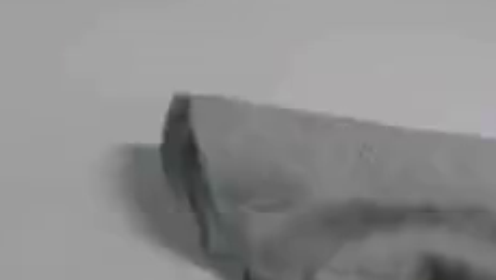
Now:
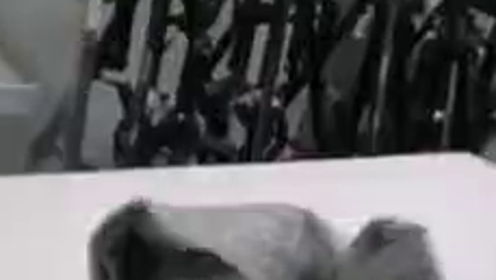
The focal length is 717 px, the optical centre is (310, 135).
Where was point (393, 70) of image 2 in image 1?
out of view
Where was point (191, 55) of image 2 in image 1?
out of view
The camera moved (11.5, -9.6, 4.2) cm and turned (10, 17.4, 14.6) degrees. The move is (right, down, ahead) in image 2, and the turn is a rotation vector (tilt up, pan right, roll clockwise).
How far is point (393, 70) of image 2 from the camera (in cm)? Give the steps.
Same point in image 1: out of view, so can't triangulate
Depth ≈ 155.8 cm
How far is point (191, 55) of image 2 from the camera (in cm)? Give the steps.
Same point in image 1: out of view, so can't triangulate
Depth ≈ 111.0 cm
